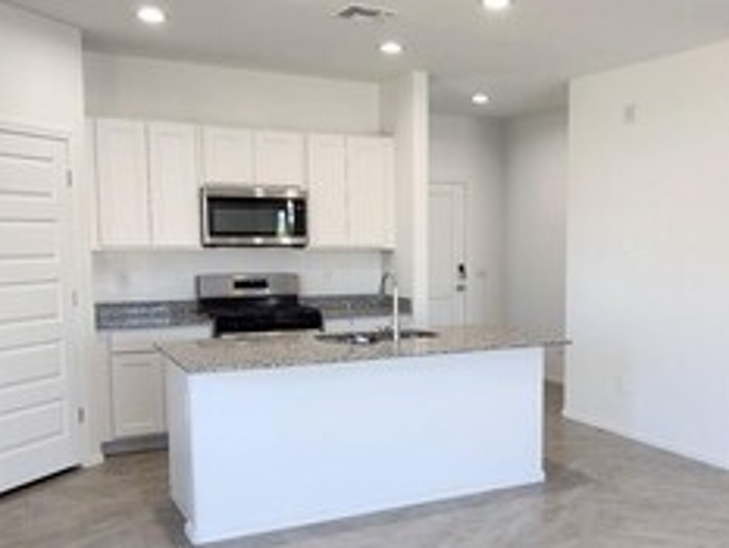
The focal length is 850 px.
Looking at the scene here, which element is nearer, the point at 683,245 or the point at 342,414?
the point at 342,414

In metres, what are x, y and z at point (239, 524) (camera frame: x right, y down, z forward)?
(-0.55, 1.18, 4.10)

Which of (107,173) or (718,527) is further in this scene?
(107,173)

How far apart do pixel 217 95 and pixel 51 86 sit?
4.53 feet

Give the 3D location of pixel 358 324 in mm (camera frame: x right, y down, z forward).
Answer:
(-2, 377, 6407)

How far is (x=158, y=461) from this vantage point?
556 cm

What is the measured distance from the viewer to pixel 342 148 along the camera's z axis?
21.1ft

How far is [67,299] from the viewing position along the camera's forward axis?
526 centimetres

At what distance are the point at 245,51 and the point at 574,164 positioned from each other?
7.76ft

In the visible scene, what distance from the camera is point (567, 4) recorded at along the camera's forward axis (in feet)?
13.7

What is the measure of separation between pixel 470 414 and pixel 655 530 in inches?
45.6

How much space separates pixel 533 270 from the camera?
308 inches

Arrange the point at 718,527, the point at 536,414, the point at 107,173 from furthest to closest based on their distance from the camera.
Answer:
the point at 107,173 → the point at 536,414 → the point at 718,527

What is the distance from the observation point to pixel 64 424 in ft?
17.4

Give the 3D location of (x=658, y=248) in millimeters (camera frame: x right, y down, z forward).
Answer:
(1923, -166, 5284)

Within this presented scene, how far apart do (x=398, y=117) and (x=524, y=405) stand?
8.73ft

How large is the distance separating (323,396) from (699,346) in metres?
2.36

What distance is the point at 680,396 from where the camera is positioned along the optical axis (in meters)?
5.12

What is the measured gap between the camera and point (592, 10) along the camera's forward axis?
4259 mm

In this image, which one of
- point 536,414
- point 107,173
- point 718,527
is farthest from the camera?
point 107,173

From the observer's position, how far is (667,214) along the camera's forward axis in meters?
5.19

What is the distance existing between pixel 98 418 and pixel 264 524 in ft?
6.26

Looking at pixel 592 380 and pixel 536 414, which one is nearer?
pixel 536 414
